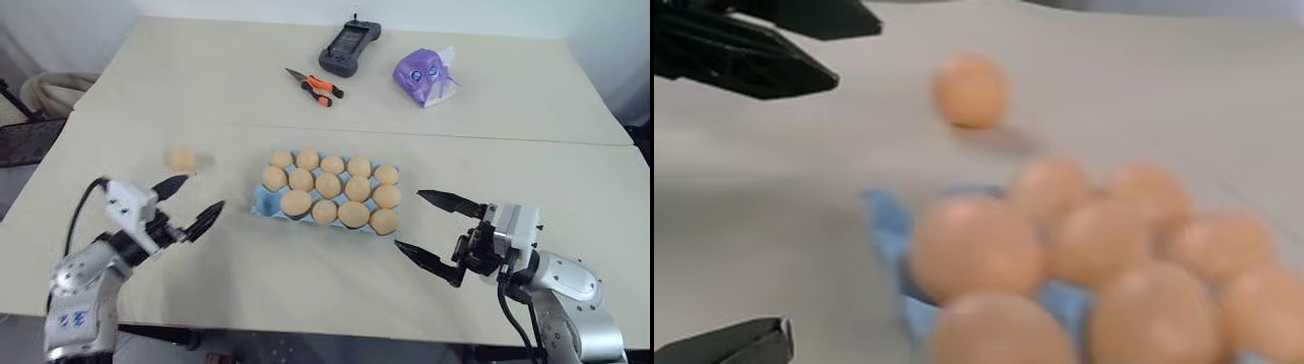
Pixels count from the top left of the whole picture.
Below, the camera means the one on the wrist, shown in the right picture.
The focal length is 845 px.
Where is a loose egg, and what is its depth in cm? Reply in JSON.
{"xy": [972, 94], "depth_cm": 47.3}
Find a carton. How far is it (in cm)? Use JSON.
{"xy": [892, 225], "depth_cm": 32.2}
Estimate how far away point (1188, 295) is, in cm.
26.4
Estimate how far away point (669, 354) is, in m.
0.081
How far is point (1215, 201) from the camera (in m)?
0.468
